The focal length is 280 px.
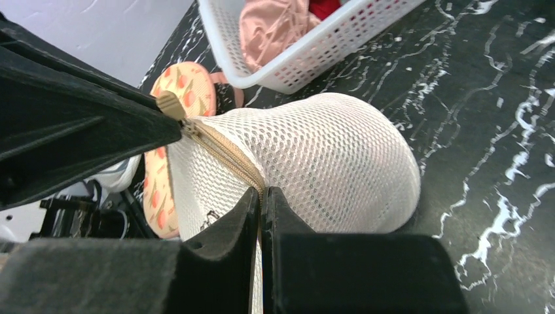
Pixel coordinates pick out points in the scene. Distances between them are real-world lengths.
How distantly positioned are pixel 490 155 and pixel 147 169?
1.609 feet

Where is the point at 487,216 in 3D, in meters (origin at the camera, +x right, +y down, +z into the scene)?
(0.195, 0.052, 0.261)

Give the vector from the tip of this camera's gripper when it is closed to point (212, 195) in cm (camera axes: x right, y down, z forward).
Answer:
(-3.0, 0.4, 1.7)

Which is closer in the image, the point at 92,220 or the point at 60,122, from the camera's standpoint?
the point at 60,122

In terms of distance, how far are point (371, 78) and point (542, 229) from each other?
0.232 meters

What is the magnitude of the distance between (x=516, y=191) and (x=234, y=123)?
264mm

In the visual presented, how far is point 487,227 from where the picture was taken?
0.258m

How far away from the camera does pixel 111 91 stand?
4.89 inches

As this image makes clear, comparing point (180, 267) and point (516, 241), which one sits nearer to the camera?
point (180, 267)

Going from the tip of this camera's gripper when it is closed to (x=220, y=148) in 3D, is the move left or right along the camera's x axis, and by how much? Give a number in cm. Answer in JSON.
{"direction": "left", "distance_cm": 2.2}

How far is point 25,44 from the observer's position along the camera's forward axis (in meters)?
0.110

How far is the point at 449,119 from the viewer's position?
30.2 cm

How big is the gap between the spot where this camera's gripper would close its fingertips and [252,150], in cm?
2.3

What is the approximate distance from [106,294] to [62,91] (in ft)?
0.360

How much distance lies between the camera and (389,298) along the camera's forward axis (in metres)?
0.030

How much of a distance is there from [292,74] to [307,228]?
0.989 feet

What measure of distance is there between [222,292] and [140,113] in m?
0.103

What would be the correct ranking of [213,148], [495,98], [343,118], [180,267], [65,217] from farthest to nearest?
[65,217], [495,98], [343,118], [213,148], [180,267]

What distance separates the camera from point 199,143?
0.155m

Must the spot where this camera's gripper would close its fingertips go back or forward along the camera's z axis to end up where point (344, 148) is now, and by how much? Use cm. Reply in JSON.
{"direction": "forward", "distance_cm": 4.1}

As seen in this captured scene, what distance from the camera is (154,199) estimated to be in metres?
0.455

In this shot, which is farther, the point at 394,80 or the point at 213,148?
the point at 394,80

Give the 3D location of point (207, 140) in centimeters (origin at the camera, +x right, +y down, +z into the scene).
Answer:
(-3.7, -1.0, 15.2)

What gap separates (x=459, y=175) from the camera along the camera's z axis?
28.2cm

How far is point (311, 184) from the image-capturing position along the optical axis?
0.174 m

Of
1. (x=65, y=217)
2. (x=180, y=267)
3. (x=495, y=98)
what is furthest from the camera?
(x=65, y=217)

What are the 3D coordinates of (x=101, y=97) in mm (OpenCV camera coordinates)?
(-74, -26, 118)
